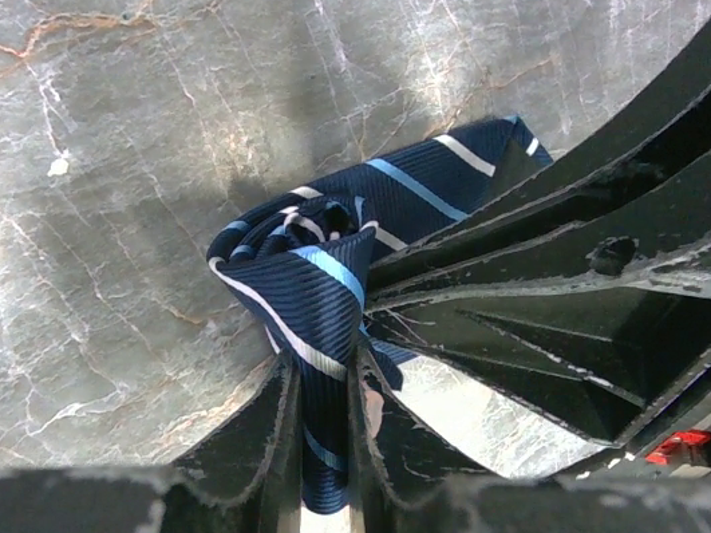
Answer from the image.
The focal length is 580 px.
<question>Given the spot at pixel (687, 241) and the spot at pixel (335, 457), return the one closer to the camera. Reply in plain English.</question>
<answer>Of the two, the spot at pixel (687, 241) and the spot at pixel (335, 457), the one nearest the camera is the spot at pixel (687, 241).</answer>
<question>Given the spot at pixel (239, 125) and the spot at pixel (19, 31), return the one closer to the camera. Reply in plain English.</question>
<answer>Of the two, the spot at pixel (239, 125) and the spot at pixel (19, 31), the one nearest the camera is the spot at pixel (19, 31).</answer>
<question>Given the spot at pixel (569, 110) and the spot at pixel (707, 109), return the one closer to the camera. Reply in plain English.</question>
<answer>Of the two, the spot at pixel (569, 110) and the spot at pixel (707, 109), the one nearest the camera is the spot at pixel (707, 109).</answer>
<question>From where this photo was taken, how far away is the spot at pixel (331, 218)? Reply in plain English.</question>
<answer>The spot at pixel (331, 218) lies at roughly 0.144 m from the camera.</answer>
<question>What is the true 3D distance from the spot at pixel (335, 457) to the spot at pixel (19, 31)? Reply in plain English.</question>
<answer>A straight line from the spot at pixel (335, 457) to the spot at pixel (19, 31) would be 0.118 m long.</answer>
